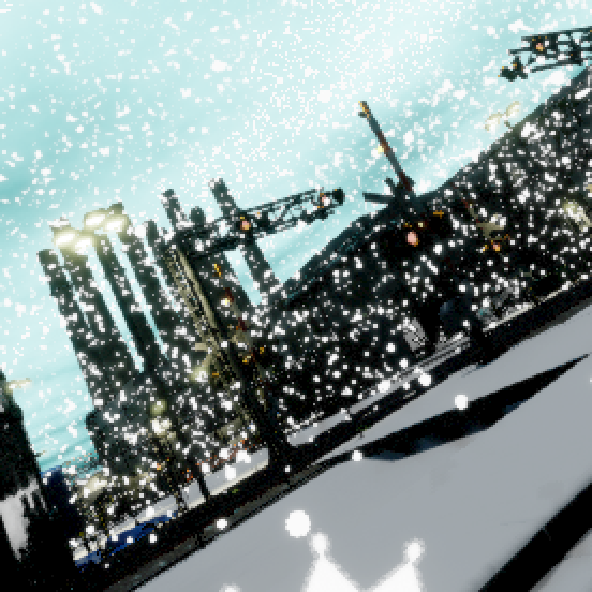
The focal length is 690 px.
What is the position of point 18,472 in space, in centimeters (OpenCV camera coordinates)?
(-269, 165, 706)

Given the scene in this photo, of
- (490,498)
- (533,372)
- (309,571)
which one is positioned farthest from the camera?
(533,372)

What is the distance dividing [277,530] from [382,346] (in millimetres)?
42131

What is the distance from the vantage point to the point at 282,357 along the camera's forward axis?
6421 centimetres

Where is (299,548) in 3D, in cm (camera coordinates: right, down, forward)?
(6, 338, 1017)

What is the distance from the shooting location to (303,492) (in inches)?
523

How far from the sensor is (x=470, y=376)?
1558cm

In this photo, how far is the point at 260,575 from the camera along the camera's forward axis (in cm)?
977

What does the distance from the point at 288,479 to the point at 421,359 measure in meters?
35.6

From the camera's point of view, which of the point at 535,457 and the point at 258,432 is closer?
the point at 535,457

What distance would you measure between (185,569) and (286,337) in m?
51.1

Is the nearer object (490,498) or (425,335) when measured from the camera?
(490,498)

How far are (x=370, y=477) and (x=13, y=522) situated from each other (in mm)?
7528

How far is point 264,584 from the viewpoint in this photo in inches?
359

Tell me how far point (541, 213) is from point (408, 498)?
5132cm

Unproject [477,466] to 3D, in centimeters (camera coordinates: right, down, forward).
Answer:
(158, 142, 623)

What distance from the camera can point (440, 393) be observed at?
610 inches

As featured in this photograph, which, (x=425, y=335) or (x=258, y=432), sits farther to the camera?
(x=425, y=335)

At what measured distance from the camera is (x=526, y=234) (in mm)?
55509

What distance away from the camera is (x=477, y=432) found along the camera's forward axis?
11.3 meters

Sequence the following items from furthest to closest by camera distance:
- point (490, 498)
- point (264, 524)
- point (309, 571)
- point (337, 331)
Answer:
point (337, 331) > point (264, 524) > point (309, 571) > point (490, 498)

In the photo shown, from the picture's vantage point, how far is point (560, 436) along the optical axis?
5633mm

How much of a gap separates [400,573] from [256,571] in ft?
34.9
